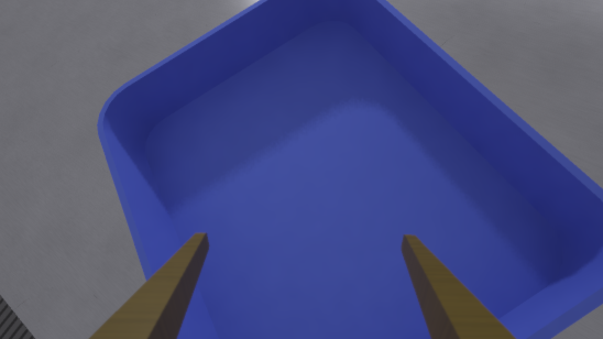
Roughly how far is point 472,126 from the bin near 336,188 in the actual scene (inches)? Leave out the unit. 4.5
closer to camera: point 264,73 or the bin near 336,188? bin near 336,188
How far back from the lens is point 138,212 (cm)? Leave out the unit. 22.7
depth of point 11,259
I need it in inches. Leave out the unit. 11.5
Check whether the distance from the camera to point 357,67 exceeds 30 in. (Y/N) N.
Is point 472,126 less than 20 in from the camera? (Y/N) Y.
